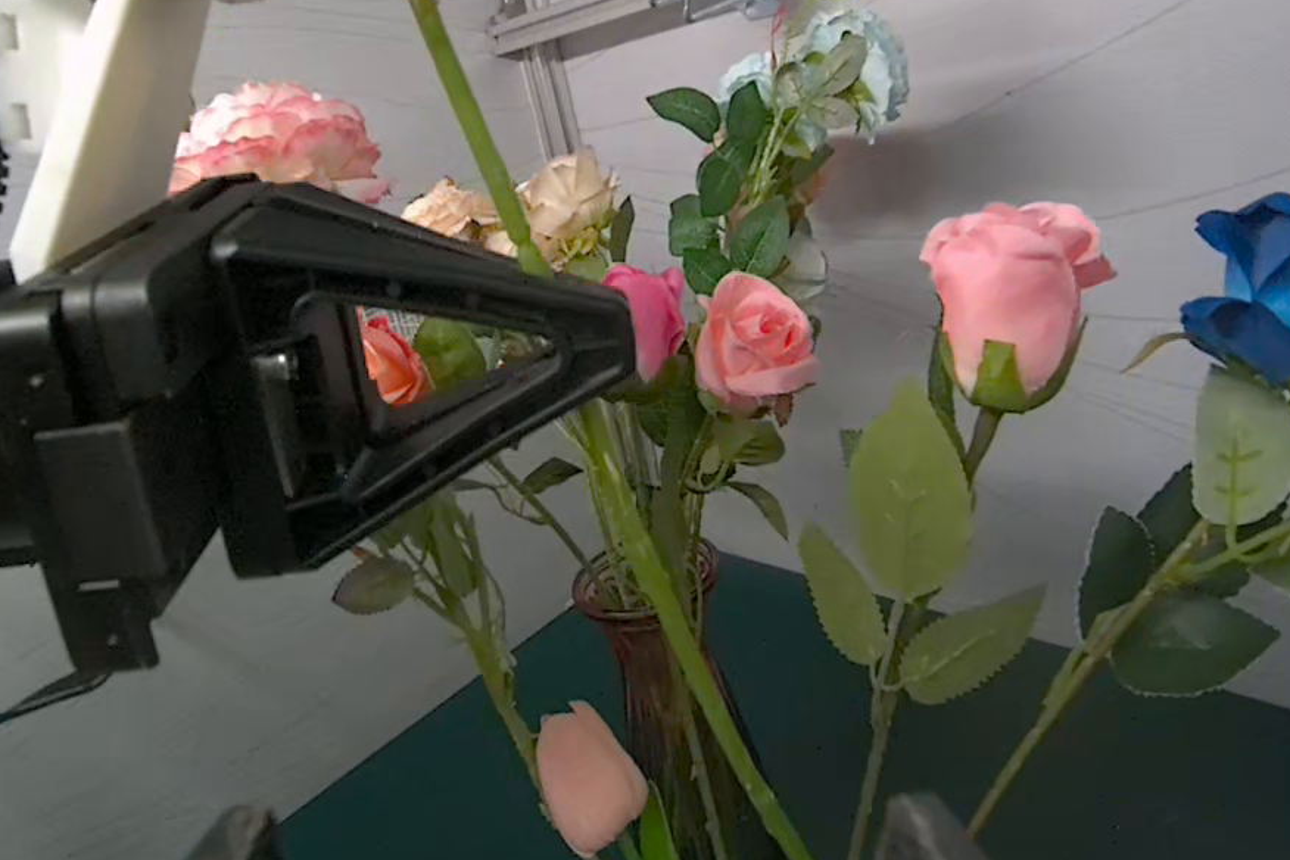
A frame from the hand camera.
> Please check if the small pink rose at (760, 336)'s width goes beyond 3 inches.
no
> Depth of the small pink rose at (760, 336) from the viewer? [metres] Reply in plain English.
The estimated depth of the small pink rose at (760, 336) from the camera is 0.428 metres.
